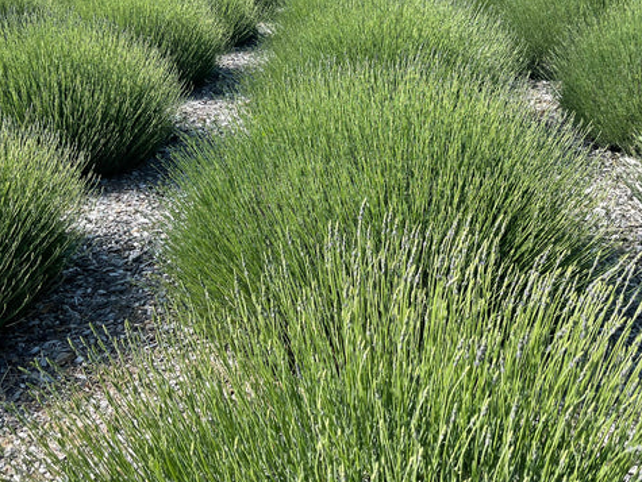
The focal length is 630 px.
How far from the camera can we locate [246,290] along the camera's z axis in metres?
2.29

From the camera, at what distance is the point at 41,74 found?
4077 mm

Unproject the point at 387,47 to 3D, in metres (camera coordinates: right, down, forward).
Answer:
(0.43, -1.26, 4.04)

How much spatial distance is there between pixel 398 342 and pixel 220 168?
1519 mm

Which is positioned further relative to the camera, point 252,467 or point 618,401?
point 618,401

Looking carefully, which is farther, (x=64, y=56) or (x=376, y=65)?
(x=64, y=56)

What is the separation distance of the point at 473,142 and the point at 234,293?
43.1 inches

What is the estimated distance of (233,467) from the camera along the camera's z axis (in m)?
1.27

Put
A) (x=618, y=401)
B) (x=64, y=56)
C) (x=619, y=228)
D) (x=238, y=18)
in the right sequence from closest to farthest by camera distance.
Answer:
(x=618, y=401)
(x=619, y=228)
(x=64, y=56)
(x=238, y=18)

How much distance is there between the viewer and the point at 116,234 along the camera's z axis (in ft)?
12.0

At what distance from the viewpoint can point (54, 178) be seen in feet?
10.2

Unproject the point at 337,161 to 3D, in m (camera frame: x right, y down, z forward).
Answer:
(0.06, -0.31, 2.44)

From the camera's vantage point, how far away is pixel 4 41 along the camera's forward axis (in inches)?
172

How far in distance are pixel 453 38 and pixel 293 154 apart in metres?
2.08

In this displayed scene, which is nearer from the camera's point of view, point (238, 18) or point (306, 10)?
point (306, 10)

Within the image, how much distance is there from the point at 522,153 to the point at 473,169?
0.94 ft

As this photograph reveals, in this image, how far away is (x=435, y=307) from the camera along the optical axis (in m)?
1.42

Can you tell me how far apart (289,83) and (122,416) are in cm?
245

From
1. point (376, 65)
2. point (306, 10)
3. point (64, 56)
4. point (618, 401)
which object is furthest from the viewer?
point (306, 10)

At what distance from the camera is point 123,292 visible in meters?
3.10

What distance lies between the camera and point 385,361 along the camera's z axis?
1394mm

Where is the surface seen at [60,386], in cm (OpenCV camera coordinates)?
(-95, 53, 247)

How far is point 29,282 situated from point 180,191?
74 centimetres
